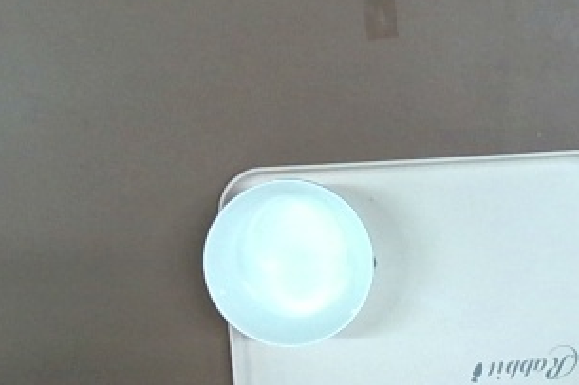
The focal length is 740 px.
(1) Hit the cream tray near (505, 266) from its right side, as seen in the image: would it move toward the picture's middle? Return JSON.
Solution: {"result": "yes"}
(2) Which side edge of the image, right or left, would the cream tray near (505, 266) reach if pushed sideways along the longest route out? Return JSON.
Solution: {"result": "left"}
